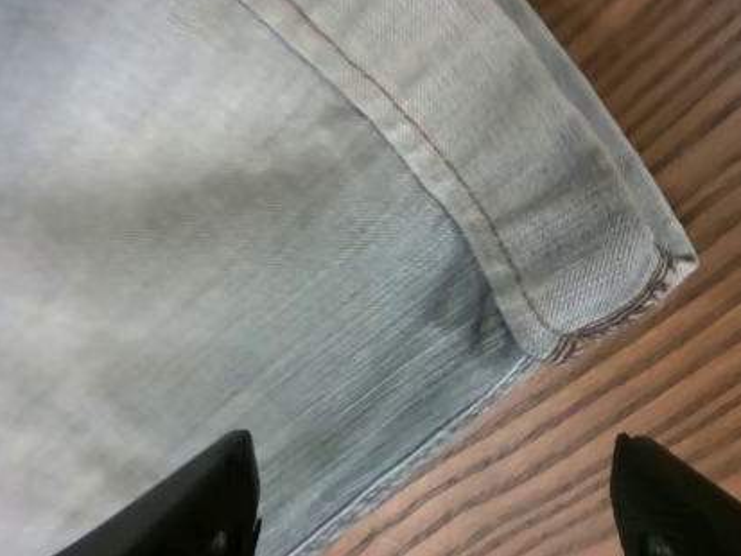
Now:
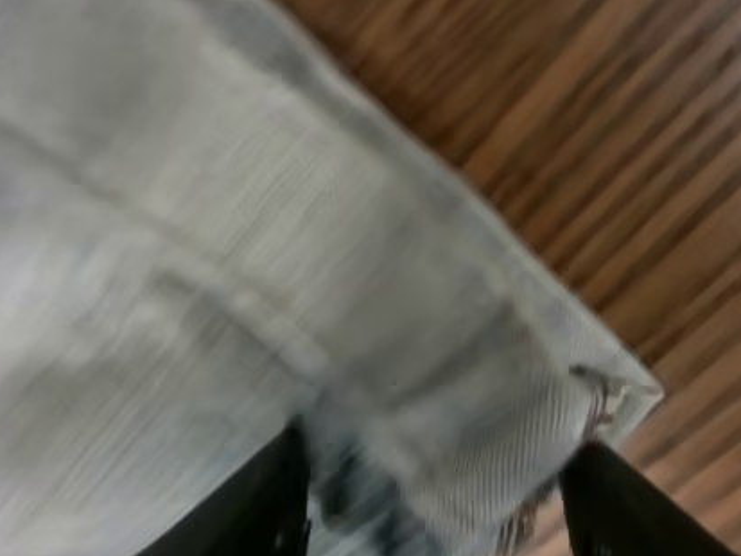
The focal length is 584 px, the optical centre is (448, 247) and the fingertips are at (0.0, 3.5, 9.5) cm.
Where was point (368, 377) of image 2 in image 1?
[483, 199]
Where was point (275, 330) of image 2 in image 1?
[420, 156]
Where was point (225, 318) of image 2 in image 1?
[384, 142]
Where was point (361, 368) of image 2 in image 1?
[479, 191]
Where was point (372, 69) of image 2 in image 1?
out of view
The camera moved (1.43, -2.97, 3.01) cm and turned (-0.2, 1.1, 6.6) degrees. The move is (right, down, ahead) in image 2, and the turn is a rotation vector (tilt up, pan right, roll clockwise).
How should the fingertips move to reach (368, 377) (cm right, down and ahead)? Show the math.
In image 1: (483, 199)
Lens distortion: small
Corrected for the turn = (483, 199) rotated by (0.2, -1.1, -6.6) degrees = (466, 194)
Disparity in y = 194 − 377 = -183 px
Pixels from centre = 194 − 247 = -53 px
Depth = (focal length × move down − pixels from centre × move ahead) ÷ disparity = (584 × (-2.97) − (-53) × 3.01) ÷ (-183) = (-1734.48 − (-159.53)) ÷ (-183) = -1574.95 ÷ (-183) = 8.6 cm
Right of the camera = (x − centre x) × depth ÷ focal length = (368 − 448) × 8.6 ÷ 584 = -1.2 cm
Down from the camera = (y − centre y) × depth ÷ focal length = (377 − 247) × 8.6 ÷ 584 = 1.9 cm
From the fingertips = (right, down, depth) − fingertips = (-1.2, 1.9, 8.6) − (0.0, 3.5, 9.5) = (-1.2, -1.6, -0.9) cm
If I closed now, would that point be between the fingertips? maybe
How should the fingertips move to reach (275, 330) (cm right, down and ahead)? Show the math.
In image 1: (420, 156)
Lens distortion: small
Corrected for the turn = (420, 156) rotated by (0.2, -1.1, -6.6) degrees = (398, 158)
Disparity in y = 158 − 330 = -172 px
Pixels from centre = 158 − 247 = -89 px
Depth = (focal length × move down − pixels from centre × move ahead) ÷ disparity = (584 × (-2.97) − (-89) × 3.01) ÷ (-172) = (-1734.48 − (-267.89)) ÷ (-172) = -1466.59 ÷ (-172) = 8.5 cm
Right of the camera = (x − centre x) × depth ÷ focal length = (275 − 448) × 8.5 ÷ 584 = -2.5 cm
Down from the camera = (y − centre y) × depth ÷ focal length = (330 − 247) × 8.5 ÷ 584 = 1.2 cm
From the fingertips = (right, down, depth) − fingertips = (-2.5, 1.2, 8.5) − (0.0, 3.5, 9.5) = (-2.5, -2.3, -1.0) cm
If I closed now, would that point be between the fingertips? no
